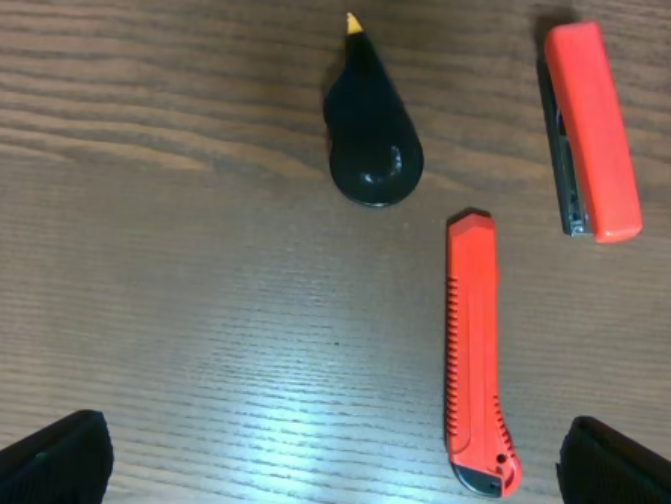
Query: gripper pushed 0.066 m where it points... still short of the orange snap-off utility knife at column 485, row 461?
Result: Yep
Query: Work out how far left or right the orange snap-off utility knife at column 485, row 461 is from the claw.
Result: Right: 0.080 m
